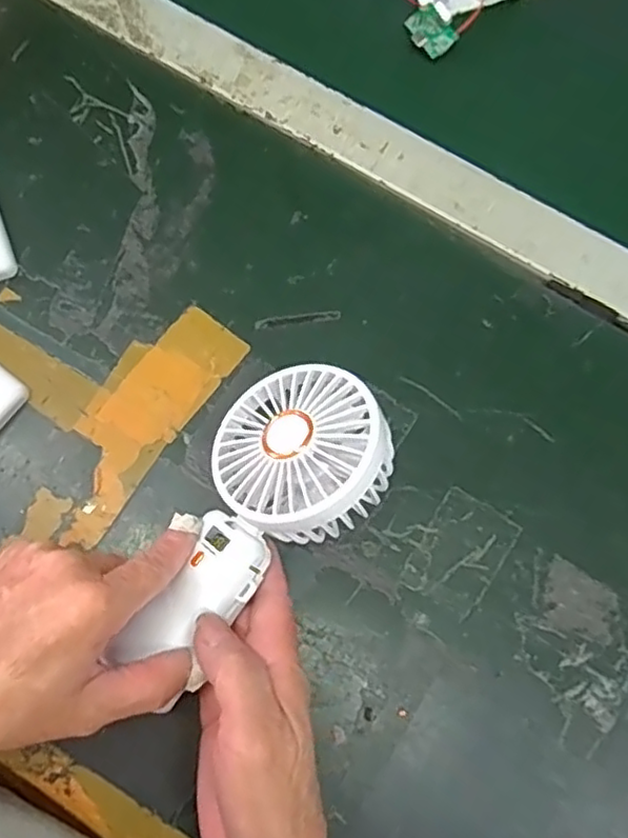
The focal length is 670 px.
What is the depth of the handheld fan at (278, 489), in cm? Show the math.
Endpoints: (104, 652), (389, 427)
True size ≈ 18.4 cm
Apparent size = sqrt((389 - 104)^2 + (652 - 427)^2) = 363 px
Depth = focal length * true size / apparent size = 670 * 18.4 / 363 = 34.0 cm
